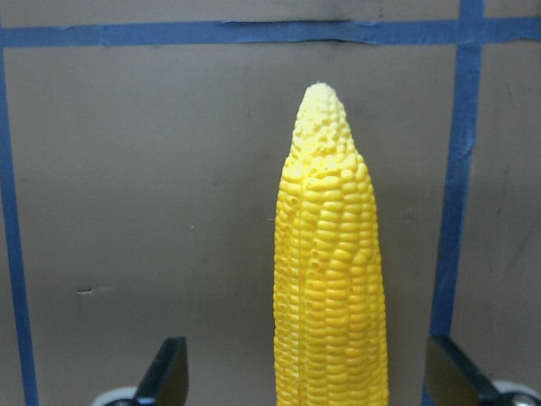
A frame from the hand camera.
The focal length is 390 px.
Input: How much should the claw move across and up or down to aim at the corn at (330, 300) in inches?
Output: Just 0.4 inches to the right and 0.8 inches up.
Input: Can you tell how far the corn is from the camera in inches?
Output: 6.0 inches or so.
